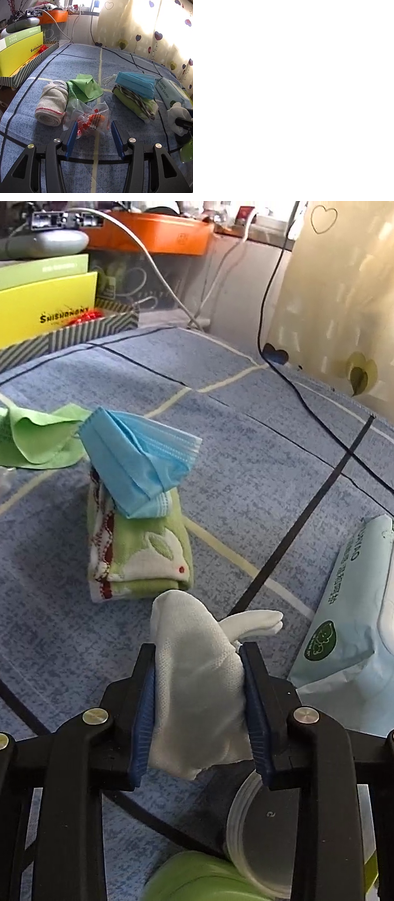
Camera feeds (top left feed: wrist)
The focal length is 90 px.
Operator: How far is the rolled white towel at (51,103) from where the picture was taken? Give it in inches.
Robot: 4.5
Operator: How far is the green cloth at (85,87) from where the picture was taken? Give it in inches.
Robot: 6.8
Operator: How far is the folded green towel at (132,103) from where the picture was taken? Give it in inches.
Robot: 6.9
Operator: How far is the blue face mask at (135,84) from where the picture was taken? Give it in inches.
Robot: 6.4
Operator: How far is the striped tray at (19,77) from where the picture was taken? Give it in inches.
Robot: 7.0
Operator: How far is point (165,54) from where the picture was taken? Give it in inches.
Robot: 17.6
